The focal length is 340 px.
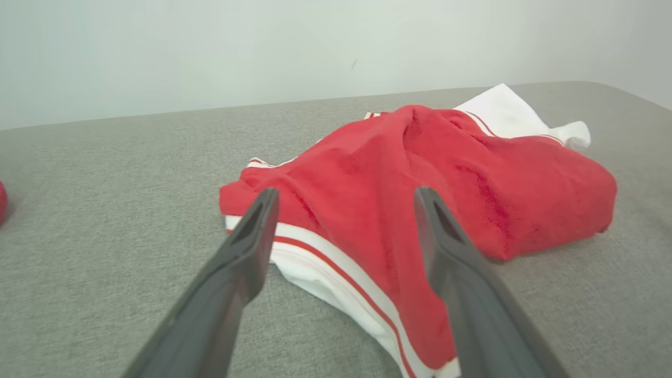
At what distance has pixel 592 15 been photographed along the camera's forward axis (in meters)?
0.700

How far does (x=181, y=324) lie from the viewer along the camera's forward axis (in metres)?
0.064

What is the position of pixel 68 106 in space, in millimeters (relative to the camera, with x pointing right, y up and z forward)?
(-417, 129, 514)

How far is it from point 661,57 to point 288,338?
1184 millimetres

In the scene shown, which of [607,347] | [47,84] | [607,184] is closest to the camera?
[607,347]

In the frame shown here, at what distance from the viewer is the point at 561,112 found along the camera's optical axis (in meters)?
0.434

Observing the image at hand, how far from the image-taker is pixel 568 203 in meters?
0.218

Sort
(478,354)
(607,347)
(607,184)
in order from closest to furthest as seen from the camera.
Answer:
(478,354), (607,347), (607,184)

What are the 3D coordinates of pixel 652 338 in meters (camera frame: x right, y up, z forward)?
(0.190, -0.090, 0.188)

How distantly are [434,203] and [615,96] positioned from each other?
0.619 metres

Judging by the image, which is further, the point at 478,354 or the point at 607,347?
the point at 607,347

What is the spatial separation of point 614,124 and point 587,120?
0.034 m

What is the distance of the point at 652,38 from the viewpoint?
0.784 m

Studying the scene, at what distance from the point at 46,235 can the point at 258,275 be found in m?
0.224

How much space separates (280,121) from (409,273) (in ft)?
0.878

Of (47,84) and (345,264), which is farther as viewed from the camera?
(47,84)

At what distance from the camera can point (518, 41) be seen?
0.686 m

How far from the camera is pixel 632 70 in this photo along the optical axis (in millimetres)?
821

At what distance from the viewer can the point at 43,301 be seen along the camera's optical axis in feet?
0.612

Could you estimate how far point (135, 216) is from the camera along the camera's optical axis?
0.241m

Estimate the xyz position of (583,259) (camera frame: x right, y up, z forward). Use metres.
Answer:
(0.177, -0.050, 0.230)

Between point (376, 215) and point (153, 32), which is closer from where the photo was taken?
point (376, 215)

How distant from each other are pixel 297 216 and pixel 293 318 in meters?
0.058
